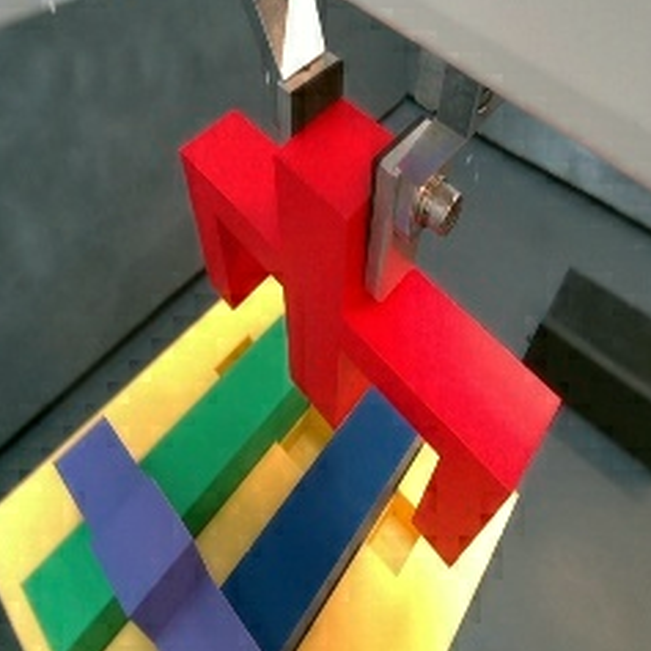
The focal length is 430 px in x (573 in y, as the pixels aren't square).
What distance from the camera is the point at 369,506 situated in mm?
231

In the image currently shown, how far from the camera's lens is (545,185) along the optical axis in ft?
1.715

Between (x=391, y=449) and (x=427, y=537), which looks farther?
(x=391, y=449)

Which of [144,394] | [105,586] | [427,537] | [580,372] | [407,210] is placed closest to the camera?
[407,210]

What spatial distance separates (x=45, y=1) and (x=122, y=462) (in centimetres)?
72.7

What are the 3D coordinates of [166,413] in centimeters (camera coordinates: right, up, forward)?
(-10.7, -4.4, 28.7)

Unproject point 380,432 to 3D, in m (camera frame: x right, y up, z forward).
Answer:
(0.032, -0.047, 0.254)

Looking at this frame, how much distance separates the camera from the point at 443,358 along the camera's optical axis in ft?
0.449

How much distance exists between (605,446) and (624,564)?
72 mm

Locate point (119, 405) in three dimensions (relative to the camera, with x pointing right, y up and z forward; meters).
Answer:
(-0.139, -0.040, 0.287)

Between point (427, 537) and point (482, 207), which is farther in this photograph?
point (482, 207)

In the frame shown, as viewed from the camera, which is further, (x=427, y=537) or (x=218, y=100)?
(x=218, y=100)

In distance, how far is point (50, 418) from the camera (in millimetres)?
342

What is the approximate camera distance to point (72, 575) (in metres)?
0.209

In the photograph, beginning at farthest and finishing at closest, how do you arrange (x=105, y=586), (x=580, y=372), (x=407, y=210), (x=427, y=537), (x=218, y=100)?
(x=218, y=100) > (x=580, y=372) > (x=105, y=586) > (x=427, y=537) > (x=407, y=210)

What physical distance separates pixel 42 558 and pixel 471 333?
0.247m

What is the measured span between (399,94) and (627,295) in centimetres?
33.9

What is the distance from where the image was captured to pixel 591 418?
13.93 inches

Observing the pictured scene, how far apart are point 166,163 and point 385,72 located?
32.6 centimetres

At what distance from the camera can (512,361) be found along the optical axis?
13.8 centimetres

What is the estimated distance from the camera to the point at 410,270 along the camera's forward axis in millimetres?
151

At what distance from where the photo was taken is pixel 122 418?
282 millimetres

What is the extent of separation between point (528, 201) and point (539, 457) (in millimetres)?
258
